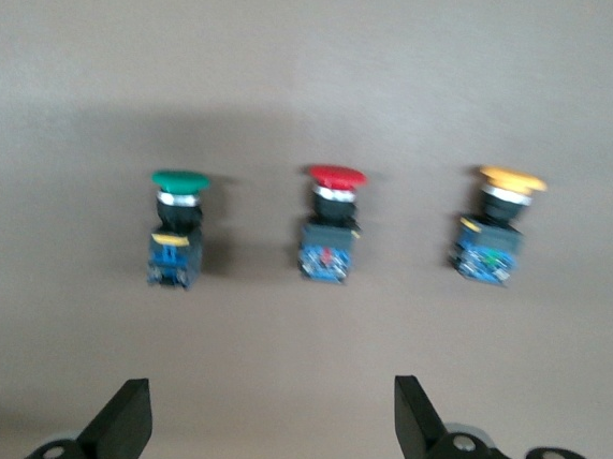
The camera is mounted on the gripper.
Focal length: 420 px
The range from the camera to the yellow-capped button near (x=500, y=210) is 28.4cm.
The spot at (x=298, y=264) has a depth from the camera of 31.8cm.
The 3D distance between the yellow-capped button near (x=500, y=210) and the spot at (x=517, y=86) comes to 8.7cm.
